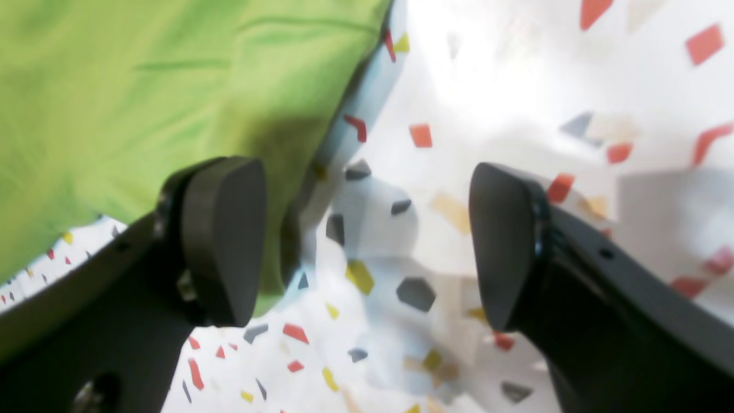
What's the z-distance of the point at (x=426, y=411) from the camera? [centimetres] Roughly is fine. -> 15 centimetres
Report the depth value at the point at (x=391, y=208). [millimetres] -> 140 millimetres
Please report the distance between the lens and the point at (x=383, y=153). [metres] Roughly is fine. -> 0.14 metres
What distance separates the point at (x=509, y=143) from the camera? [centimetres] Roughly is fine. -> 12 centimetres
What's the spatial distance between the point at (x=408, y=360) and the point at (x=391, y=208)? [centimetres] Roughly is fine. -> 6 centimetres
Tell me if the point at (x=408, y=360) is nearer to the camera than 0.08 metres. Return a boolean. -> false
